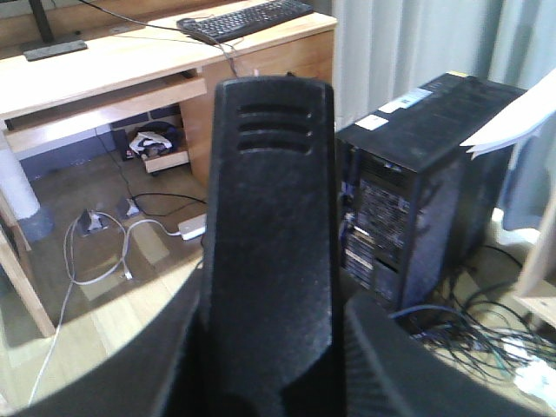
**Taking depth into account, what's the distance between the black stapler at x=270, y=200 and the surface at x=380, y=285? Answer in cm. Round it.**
Roughly 111 cm in a straight line.

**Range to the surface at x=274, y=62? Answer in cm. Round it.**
Close to 125 cm.

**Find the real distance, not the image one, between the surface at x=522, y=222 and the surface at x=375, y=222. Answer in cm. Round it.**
Estimated: 70 cm.

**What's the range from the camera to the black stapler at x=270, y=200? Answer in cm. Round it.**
About 11 cm.

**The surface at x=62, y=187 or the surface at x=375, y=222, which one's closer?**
the surface at x=375, y=222

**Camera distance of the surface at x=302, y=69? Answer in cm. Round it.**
Looks like 131 cm.

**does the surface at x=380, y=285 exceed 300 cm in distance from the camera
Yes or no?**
No.

